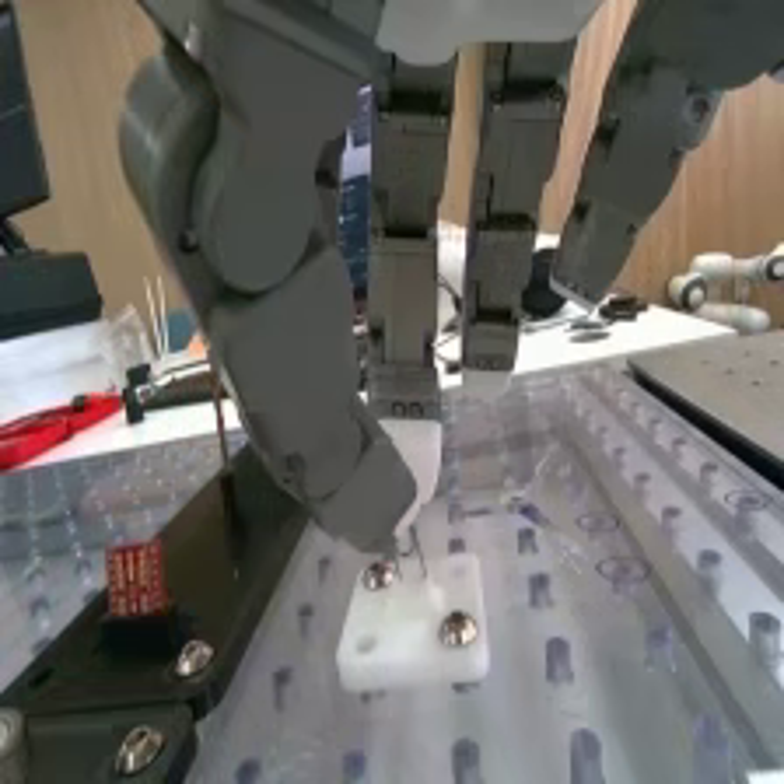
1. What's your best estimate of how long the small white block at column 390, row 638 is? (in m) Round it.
About 0.04 m.
